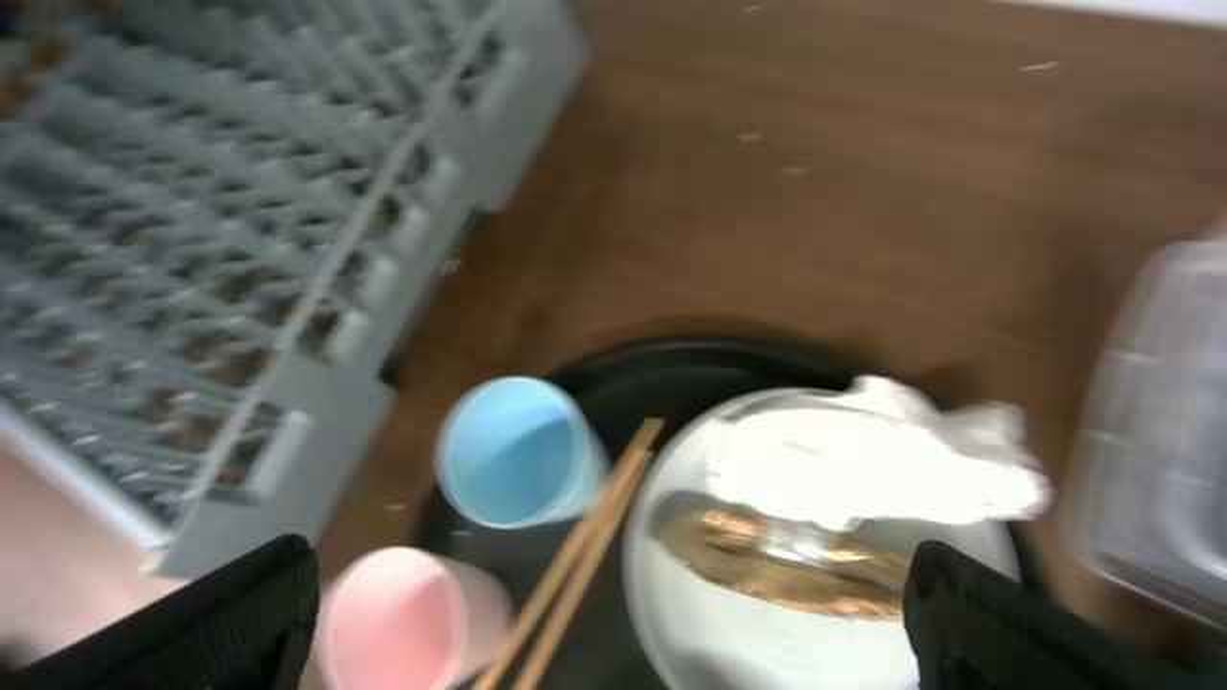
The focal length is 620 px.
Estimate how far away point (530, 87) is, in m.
0.46
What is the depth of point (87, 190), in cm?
58.2
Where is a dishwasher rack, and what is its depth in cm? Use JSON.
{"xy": [261, 150], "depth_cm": 54.4}
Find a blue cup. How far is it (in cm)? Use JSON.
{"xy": [522, 466], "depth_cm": 35.9}
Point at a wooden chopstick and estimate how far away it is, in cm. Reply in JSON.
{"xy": [589, 537], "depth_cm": 36.9}
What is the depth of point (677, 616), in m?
0.34
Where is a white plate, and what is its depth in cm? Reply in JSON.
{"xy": [725, 641], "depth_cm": 33.1}
